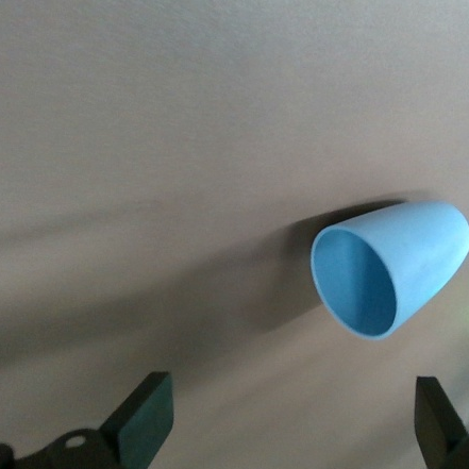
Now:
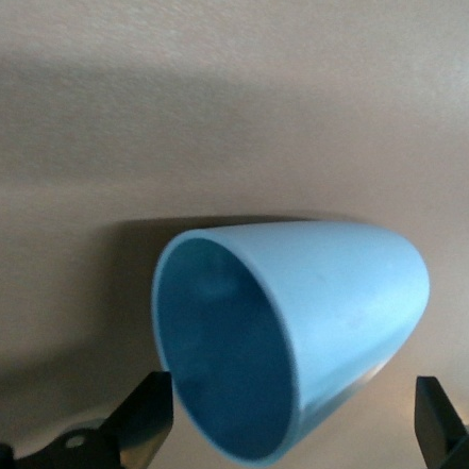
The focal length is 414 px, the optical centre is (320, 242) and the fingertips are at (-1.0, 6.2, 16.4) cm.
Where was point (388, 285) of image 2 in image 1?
[442, 241]
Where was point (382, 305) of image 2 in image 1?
[439, 253]
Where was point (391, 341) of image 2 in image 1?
[444, 278]
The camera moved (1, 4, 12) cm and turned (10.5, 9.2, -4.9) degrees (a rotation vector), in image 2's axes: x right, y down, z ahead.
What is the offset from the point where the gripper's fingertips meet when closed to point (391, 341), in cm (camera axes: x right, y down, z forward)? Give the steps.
In image 1: (444, 278)
Lens distortion: small, but the point shifts too little to triangulate reliably
Estimated depth ≈ 16.1 cm
Right of the camera = (x − centre x) × depth ÷ focal length = (391 − 320) × 16.1 ÷ 414 = 2.8 cm
Down from the camera = (y − centre y) × depth ÷ focal length = (341 − 242) × 16.1 ÷ 414 = 3.9 cm
Offset = (right, down, depth) − fingertips = (2.8, 3.9, 16.1) − (-1.0, 6.2, 16.4) = (3.8, -2.3, -0.3) cm
If I closed now, would that point be between the fingertips? no
